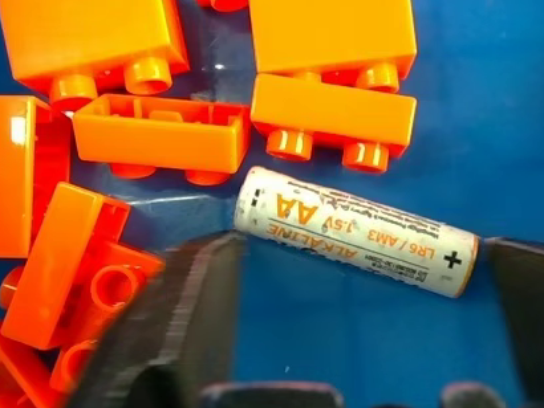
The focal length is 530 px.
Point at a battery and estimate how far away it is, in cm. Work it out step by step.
Location: (337, 225)
Edges: (239, 194), (472, 268)
Span in pixels = √((472 − 239)² + (268 − 194)²) = 244 px
Physical span ≈ 4.5 cm
Distance from the camera = focal length × physical span / span in pixels = 530 × 4.5 / 244 = 9.8 cm
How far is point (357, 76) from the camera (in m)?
0.100
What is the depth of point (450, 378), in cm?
10.5
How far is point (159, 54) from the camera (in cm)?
9.7
